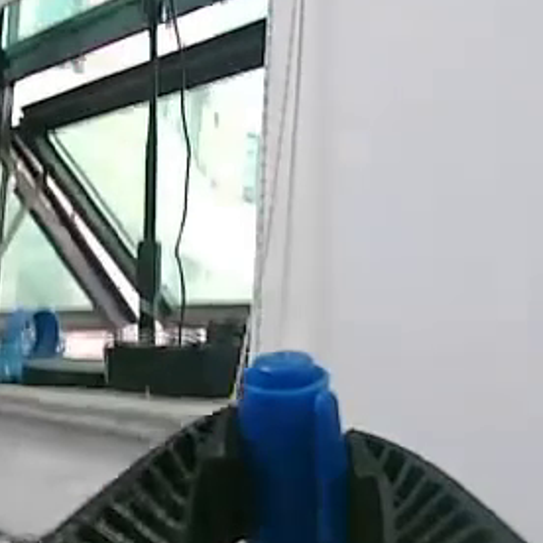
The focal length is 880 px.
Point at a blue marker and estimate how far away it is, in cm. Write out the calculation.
Pixel: (288, 410)
Opposite edges: (249, 542), (345, 537)
Span in the image = √((345 - 249)² + (542 - 537)²) = 96 px
Physical span ≈ 1.3 cm
Depth = focal length · physical span / span in the image = 880 · 1.3 / 96 = 11.9 cm
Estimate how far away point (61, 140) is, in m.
1.423
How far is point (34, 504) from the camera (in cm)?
101.4
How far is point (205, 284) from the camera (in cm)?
111.6
